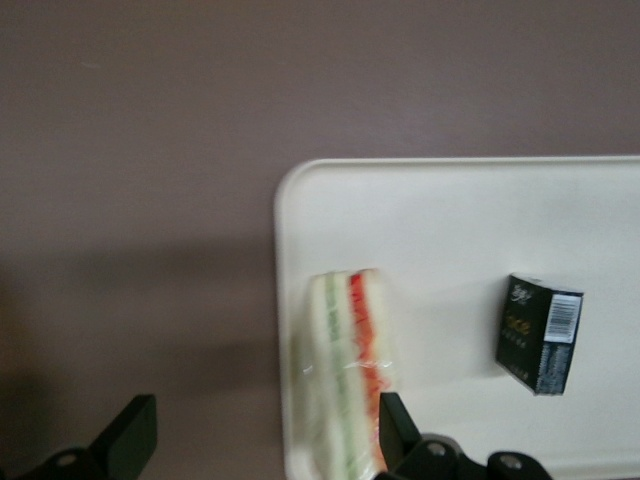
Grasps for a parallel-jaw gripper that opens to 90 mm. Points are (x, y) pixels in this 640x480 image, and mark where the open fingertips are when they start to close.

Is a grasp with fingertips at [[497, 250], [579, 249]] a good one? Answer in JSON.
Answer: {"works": false, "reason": "misses"}

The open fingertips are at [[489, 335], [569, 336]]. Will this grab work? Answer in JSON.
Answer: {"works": true}

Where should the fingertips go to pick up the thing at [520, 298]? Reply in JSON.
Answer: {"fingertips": [[501, 380], [566, 281]]}

